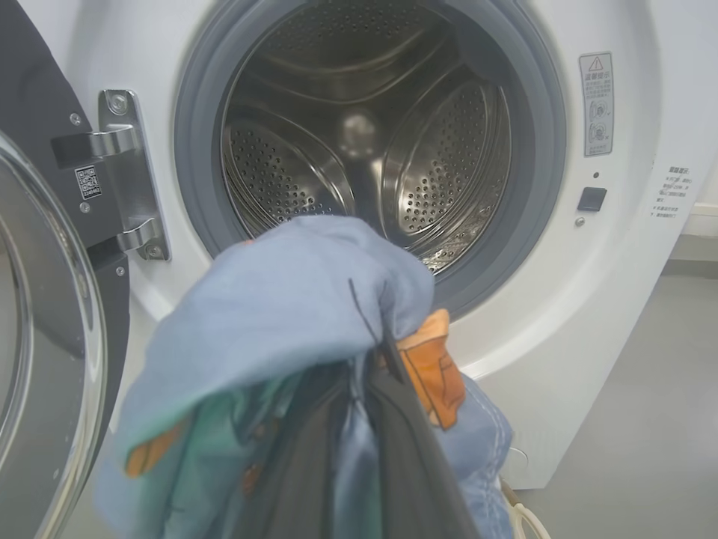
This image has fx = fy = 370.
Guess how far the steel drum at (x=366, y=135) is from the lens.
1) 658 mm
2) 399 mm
1)
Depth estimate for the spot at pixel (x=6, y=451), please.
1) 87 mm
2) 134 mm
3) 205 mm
3)
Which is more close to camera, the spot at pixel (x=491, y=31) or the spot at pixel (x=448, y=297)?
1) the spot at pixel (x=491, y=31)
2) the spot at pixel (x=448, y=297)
1)
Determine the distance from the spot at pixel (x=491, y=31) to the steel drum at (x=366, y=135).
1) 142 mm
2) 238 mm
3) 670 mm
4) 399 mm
4)
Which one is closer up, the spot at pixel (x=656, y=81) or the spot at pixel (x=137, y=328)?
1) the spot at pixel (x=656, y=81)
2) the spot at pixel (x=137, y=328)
1)
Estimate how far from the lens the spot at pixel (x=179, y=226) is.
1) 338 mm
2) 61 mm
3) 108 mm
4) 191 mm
1)
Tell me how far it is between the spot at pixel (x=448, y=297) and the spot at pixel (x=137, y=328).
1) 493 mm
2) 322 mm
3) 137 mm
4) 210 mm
2)
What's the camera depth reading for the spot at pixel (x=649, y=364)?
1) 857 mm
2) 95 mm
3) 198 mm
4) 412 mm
1)
